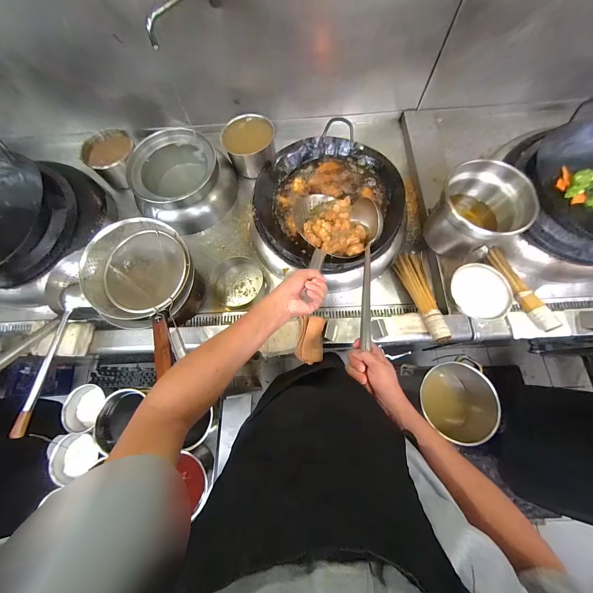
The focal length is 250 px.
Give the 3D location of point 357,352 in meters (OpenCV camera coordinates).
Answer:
(0.119, 0.109, 0.492)

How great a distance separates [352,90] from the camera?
39.81 inches

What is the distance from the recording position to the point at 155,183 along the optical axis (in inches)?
35.01

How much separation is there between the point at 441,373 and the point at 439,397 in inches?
3.82

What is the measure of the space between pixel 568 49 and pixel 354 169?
0.820m

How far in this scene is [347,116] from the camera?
42.44 inches

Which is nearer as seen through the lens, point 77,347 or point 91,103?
point 77,347

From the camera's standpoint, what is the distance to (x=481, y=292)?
2.329ft

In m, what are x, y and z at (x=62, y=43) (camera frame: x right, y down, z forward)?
(-0.807, -0.872, 0.869)

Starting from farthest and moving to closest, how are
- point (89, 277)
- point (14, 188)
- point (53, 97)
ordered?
1. point (53, 97)
2. point (14, 188)
3. point (89, 277)

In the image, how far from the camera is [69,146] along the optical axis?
1.062 meters

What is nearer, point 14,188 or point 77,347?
point 77,347

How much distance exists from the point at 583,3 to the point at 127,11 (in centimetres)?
132.9

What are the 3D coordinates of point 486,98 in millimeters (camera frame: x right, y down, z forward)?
(732, -763, 970)

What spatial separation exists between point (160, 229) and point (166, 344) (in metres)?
0.335

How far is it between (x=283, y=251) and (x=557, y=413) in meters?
1.161

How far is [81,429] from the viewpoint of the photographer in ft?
2.274

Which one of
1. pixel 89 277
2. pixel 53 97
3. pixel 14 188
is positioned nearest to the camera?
pixel 89 277

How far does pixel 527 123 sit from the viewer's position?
998 millimetres

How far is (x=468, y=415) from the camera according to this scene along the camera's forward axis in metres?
0.930

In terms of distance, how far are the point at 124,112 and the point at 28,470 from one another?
4.772 ft

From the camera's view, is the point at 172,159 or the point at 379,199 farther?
the point at 172,159

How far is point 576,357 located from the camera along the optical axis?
132.9 centimetres
